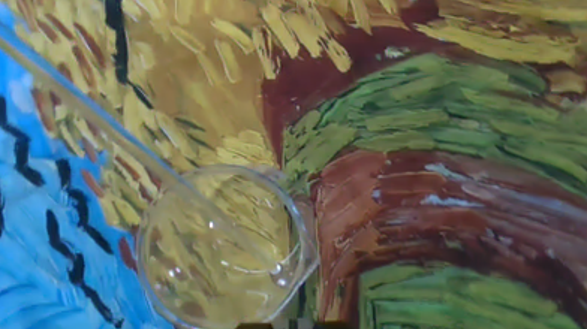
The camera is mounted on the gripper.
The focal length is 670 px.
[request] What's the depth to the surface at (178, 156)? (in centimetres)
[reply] 48.4
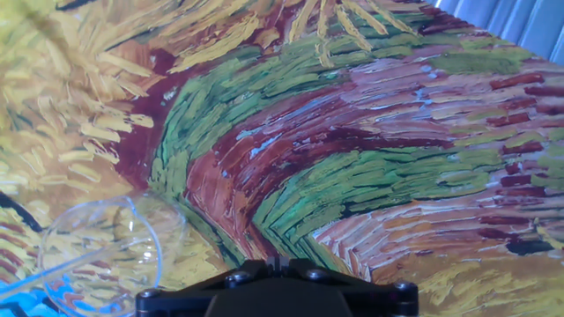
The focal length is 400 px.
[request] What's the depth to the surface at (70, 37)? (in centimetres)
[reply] 40.8
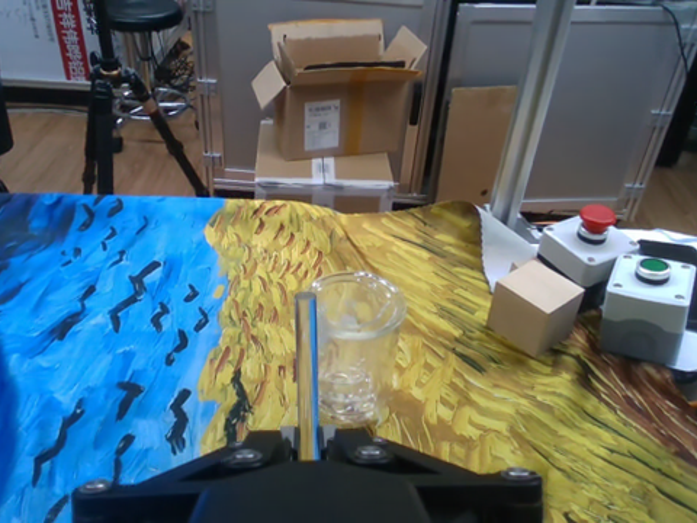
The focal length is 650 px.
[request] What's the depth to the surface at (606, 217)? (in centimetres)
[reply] 67.4
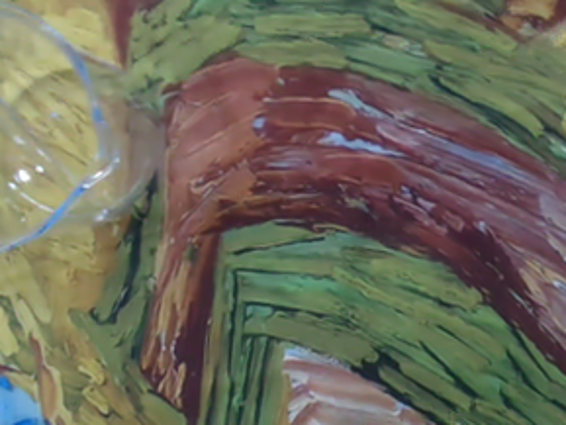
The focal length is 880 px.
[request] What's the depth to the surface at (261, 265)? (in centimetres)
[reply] 45.0
